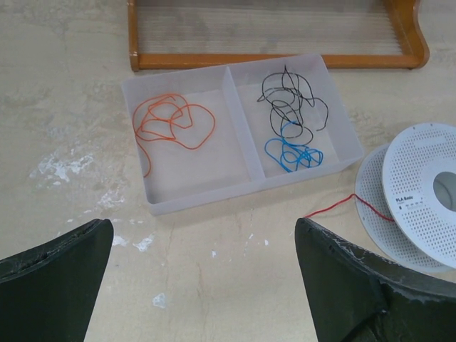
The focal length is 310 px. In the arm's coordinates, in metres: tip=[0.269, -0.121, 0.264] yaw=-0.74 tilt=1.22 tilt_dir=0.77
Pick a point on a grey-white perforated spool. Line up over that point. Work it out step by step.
Grey-white perforated spool: at (447, 181)
Where the gripper would land: (182, 269)
Error right in the image ≈ 0.355 m
Error up in the image ≈ 0.114 m
Image right, in the arm's axes = (cos(yaw), sin(yaw)) = (cos(-0.74), sin(-0.74)) = (0.738, -0.674)
Image up, in the arm's axes = (-sin(yaw), cos(yaw)) = (0.674, 0.738)
Move = error right × image right + error up × image up = 0.355 × (0.738, -0.674) + 0.114 × (0.674, 0.738) = (0.339, -0.155) m
Goal = tip + move = (0.269, -0.121) + (0.339, -0.155) = (0.608, -0.276) m
Distance to move = √(0.339² + (-0.155)²) = 0.373 m
Lined up before the move (within 0.02 m)? 0.373 ≥ 0.02, so no
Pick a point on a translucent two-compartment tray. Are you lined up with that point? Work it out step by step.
Translucent two-compartment tray: at (214, 172)
Where the gripper would land: (182, 269)
Error right in the image ≈ 0.039 m
Error up in the image ≈ 0.128 m
Image right, in the arm's axes = (cos(yaw), sin(yaw)) = (cos(-0.74), sin(-0.74)) = (0.738, -0.674)
Image up, in the arm's axes = (-sin(yaw), cos(yaw)) = (0.674, 0.738)
Move = error right × image right + error up × image up = 0.039 × (0.738, -0.674) + 0.128 × (0.674, 0.738) = (0.115, 0.068) m
Goal = tip + move = (0.269, -0.121) + (0.115, 0.068) = (0.384, -0.053) m
Distance to move = √(0.115² + 0.068²) = 0.134 m
Lined up (within 0.02 m)? 0.134 ≥ 0.02, so no
